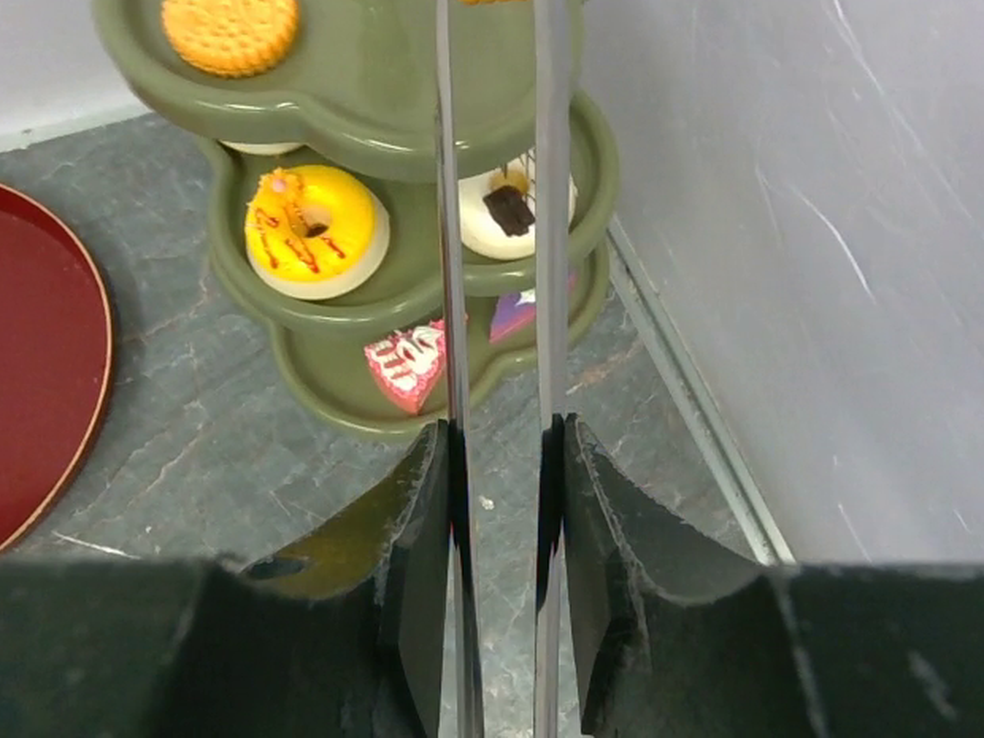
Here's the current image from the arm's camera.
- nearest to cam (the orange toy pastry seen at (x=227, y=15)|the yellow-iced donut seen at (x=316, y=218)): orange toy pastry
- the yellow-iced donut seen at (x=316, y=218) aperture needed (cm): 6.6
